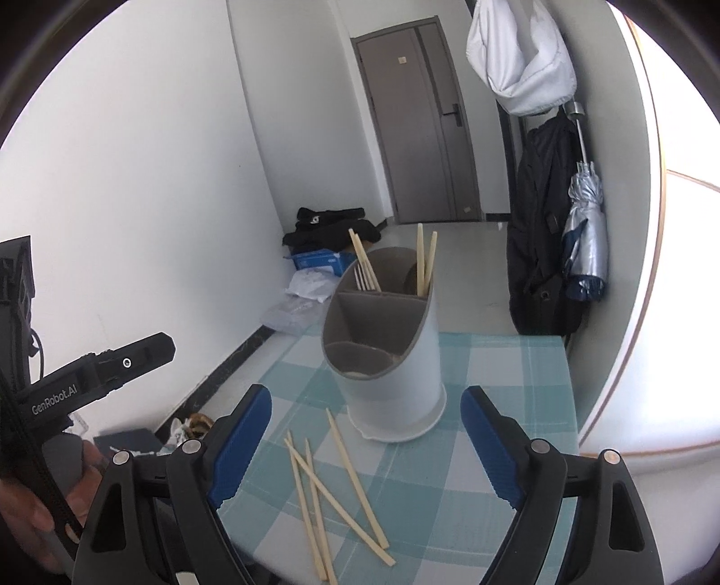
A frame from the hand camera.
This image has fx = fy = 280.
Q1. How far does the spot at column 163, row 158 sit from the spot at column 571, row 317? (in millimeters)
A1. 1370

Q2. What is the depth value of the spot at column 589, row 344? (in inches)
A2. 15.7

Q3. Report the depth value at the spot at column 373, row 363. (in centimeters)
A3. 23.9

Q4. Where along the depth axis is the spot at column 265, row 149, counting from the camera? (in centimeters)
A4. 121.7

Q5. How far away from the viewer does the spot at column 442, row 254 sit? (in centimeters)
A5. 177.1

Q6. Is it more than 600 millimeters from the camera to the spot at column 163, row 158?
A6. yes

